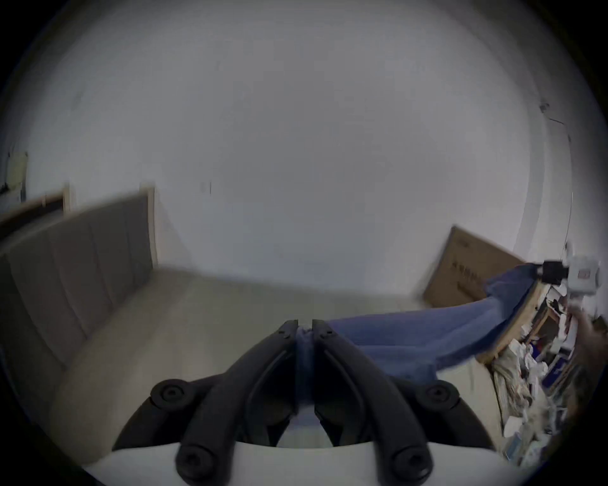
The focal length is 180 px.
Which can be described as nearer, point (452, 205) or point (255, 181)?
point (255, 181)

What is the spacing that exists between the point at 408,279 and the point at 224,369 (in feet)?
3.023

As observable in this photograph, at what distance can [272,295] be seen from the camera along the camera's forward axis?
0.675 meters

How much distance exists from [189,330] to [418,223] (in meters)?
0.987

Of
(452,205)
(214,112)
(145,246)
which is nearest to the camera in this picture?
(214,112)

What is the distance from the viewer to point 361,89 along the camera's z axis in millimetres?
506

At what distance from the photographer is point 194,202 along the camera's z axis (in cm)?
61.2

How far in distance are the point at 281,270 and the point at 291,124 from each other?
57.7 centimetres

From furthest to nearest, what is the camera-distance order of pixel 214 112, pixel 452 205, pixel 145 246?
pixel 452 205
pixel 145 246
pixel 214 112

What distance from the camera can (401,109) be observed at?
21.16 inches

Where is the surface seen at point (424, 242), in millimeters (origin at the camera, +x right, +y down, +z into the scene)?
(602, -9, 779)

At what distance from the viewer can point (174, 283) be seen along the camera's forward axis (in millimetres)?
576

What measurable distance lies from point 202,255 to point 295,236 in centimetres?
41.2

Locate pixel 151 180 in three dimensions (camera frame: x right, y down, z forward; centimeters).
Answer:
(-64.2, -26.8, 54.5)

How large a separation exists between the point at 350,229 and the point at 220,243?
533 mm

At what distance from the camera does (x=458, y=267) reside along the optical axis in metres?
0.731

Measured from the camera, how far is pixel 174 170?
1.815ft

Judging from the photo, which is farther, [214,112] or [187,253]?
[187,253]

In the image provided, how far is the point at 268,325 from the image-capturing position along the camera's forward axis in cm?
52.5

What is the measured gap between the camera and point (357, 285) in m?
0.826

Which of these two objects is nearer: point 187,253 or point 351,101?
point 351,101

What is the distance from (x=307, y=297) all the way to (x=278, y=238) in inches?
10.44

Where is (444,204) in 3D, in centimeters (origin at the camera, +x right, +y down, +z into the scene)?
(69.9, -19.7, 71.0)
